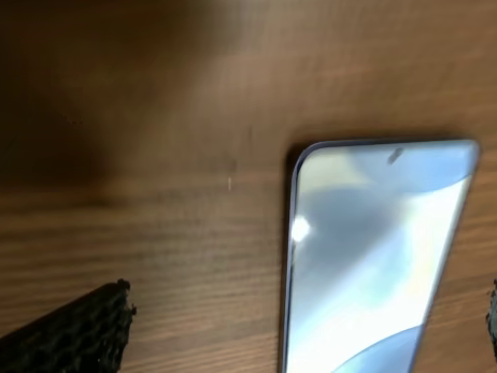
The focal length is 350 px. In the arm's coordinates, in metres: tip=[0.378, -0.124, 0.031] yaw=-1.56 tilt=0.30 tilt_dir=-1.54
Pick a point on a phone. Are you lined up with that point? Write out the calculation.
Phone: at (378, 191)
Where the gripper would land: (261, 223)
Gap right in the picture ≈ 0.043 m
Gap up in the picture ≈ 0.011 m
Picture right, in the arm's axes = (cos(yaw), sin(yaw)) = (cos(-1.56), sin(-1.56)) = (0.011, -1.000)
Picture up, in the arm's axes = (-sin(yaw), cos(yaw)) = (1.000, 0.011)
Move = gap right * picture right + gap up * picture up = 0.043 * (0.011, -1.000) + 0.011 * (1.000, 0.011) = (0.011, -0.043) m
Goal = tip + move = (0.378, -0.124) + (0.011, -0.043) = (0.389, -0.167) m
Length of the move = sqrt(0.011^2 + (-0.043)^2) = 0.044 m
Lined up (within 0.02 m)? 0.044 >= 0.02, so no
